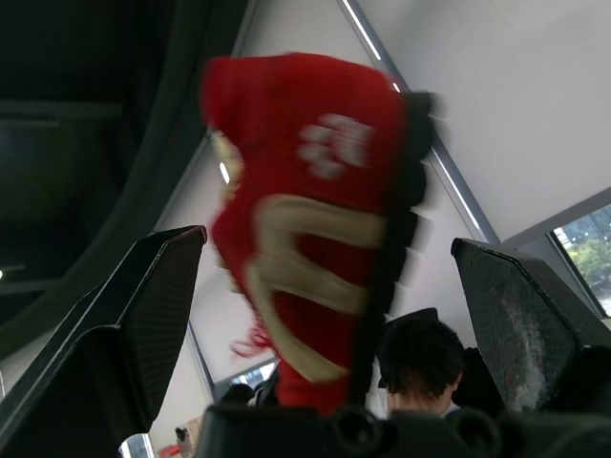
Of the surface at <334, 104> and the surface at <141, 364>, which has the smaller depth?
the surface at <141, 364>
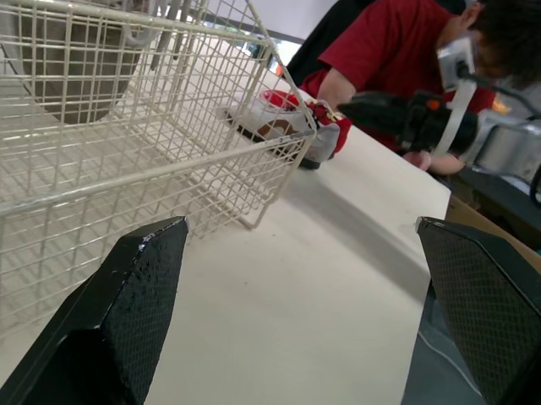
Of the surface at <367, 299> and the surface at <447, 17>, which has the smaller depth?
the surface at <367, 299>
